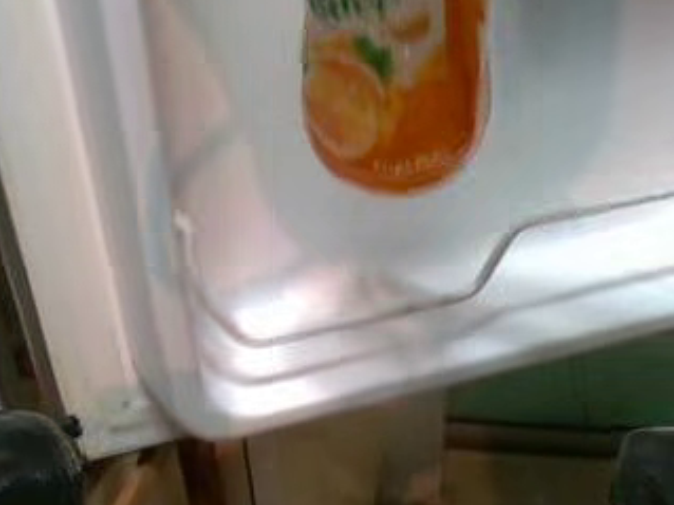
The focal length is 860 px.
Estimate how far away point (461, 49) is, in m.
0.252
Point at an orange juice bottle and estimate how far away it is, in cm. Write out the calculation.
Pixel: (391, 55)
Edges: (304, 31), (484, 8)
Size in the image = sqrt((484 - 304)^2 + (31 - 8)^2) = 181 px
Actual size: about 5.4 cm
Distance = focal length * actual size / size in the image = 860 * 5.4 / 181 = 25.7 cm
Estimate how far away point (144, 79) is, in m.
0.225
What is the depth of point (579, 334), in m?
0.313
